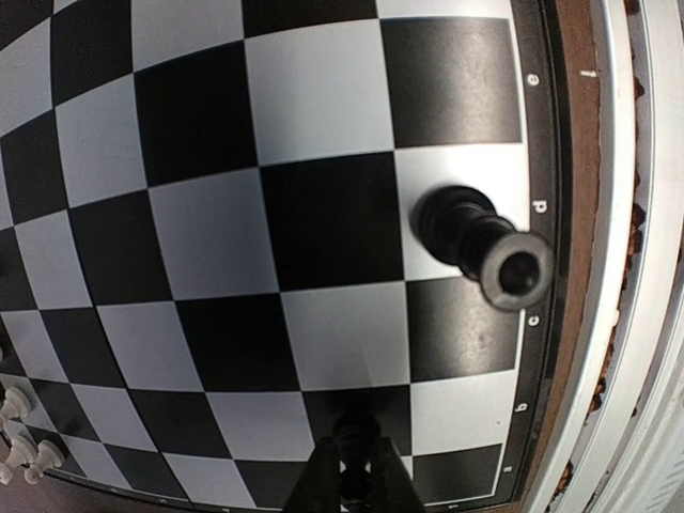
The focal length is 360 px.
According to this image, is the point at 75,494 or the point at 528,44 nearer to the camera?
the point at 528,44

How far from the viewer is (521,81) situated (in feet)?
0.234

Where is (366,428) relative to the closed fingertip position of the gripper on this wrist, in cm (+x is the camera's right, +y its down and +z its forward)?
(0.3, -0.6, 0.5)

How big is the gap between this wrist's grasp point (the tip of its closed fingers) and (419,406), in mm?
23

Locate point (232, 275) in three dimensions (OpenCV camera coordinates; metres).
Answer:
(-0.030, 0.002, 0.089)

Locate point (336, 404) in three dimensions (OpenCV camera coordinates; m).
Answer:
(-0.005, 0.040, 0.101)

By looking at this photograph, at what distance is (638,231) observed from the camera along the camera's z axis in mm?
101

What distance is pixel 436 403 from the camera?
0.328ft

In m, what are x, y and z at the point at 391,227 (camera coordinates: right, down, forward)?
(0.009, -0.009, 0.084)

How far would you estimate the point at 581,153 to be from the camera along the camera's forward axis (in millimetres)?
92

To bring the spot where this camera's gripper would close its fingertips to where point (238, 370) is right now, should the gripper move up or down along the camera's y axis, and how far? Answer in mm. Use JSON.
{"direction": "up", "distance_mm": 23}

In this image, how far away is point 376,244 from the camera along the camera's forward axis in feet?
0.279

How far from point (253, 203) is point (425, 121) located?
1.75 inches

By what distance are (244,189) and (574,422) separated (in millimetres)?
152

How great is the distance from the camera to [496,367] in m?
0.095

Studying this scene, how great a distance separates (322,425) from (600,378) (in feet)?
0.375

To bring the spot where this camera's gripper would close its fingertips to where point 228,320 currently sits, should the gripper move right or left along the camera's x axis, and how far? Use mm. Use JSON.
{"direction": "left", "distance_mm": 35}

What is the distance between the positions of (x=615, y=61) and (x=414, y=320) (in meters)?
0.104

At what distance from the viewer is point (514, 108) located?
0.074 m

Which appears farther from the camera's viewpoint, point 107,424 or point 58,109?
point 107,424

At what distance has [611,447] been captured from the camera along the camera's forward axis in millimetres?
129

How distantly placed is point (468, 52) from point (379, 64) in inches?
0.83

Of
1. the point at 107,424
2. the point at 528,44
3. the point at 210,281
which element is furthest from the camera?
the point at 107,424

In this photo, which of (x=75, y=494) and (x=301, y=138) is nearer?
(x=301, y=138)

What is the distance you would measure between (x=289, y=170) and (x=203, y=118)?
0.025 m

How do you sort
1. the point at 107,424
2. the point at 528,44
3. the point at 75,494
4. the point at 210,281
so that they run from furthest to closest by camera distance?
the point at 75,494, the point at 107,424, the point at 210,281, the point at 528,44

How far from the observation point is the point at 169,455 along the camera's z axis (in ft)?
0.374
